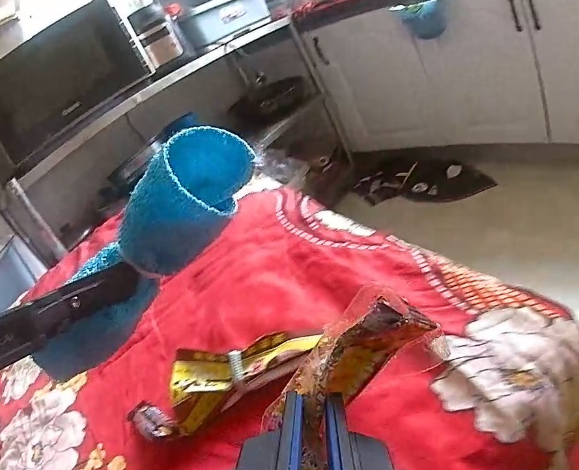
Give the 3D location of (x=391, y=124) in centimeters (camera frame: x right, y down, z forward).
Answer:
(40.2, -46.0, 154.2)

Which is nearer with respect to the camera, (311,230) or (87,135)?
(311,230)

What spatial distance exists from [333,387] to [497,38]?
1367 mm

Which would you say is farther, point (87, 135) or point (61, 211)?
point (61, 211)

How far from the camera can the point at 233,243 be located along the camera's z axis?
429 millimetres

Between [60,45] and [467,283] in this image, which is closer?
[467,283]

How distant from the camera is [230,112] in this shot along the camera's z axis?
5.179 ft

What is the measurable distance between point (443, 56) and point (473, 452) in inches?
54.08

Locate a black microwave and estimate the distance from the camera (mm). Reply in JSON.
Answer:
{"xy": [56, 81], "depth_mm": 776}

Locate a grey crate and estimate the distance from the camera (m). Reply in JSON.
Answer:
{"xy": [223, 13], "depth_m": 1.261}

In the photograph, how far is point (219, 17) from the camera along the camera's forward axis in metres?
1.250

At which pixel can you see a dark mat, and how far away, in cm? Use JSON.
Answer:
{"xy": [421, 182], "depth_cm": 146.3}

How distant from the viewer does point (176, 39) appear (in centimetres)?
107.3

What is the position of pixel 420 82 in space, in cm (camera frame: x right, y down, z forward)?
(46.7, -58.0, 135.2)

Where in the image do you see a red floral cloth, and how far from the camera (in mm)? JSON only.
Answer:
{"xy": [252, 283], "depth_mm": 364}

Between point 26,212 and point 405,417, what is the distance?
2.940 feet

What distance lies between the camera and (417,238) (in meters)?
1.246

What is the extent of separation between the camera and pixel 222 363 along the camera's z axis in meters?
0.263

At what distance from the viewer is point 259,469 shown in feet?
0.249

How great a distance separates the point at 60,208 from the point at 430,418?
50.90 inches

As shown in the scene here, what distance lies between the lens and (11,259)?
792mm
